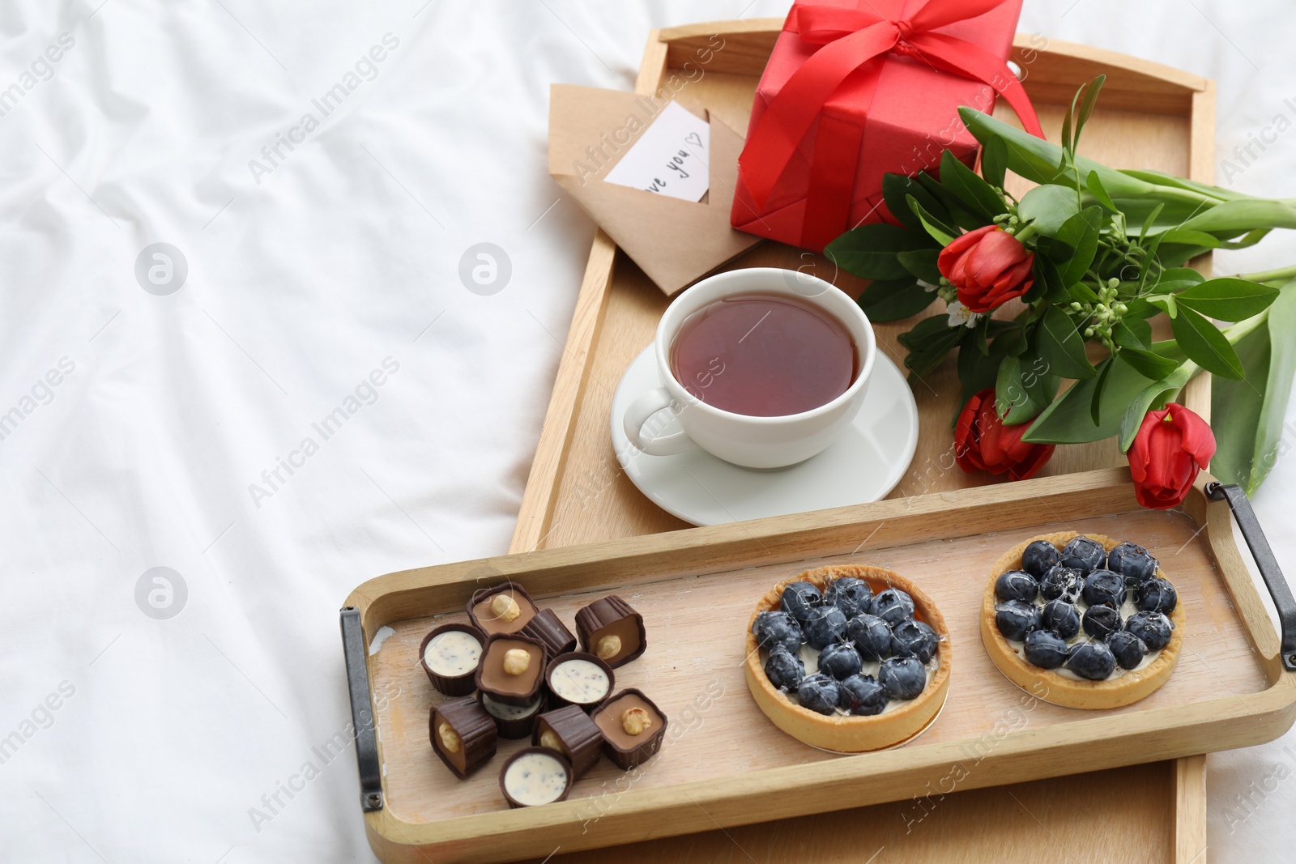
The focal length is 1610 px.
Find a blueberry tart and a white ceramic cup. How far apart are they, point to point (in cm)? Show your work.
Blueberry tart: pixel (1082, 619), depth ≈ 71.5 cm
White ceramic cup: pixel (747, 427), depth ≈ 75.0 cm
Gap across the image ≈ 17.0 cm
Depth gap = 75.0 - 71.5 = 3.5 cm
Distance = √(gap across the image² + depth gap²) = √(17.0² + 3.5²) = 17.4 cm
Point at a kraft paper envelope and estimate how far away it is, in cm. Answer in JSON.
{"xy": [641, 211], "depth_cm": 91.0}
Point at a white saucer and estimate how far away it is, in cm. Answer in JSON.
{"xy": [777, 487], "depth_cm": 79.4}
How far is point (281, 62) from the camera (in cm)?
103.0
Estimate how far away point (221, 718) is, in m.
0.774
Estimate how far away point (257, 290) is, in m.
0.924
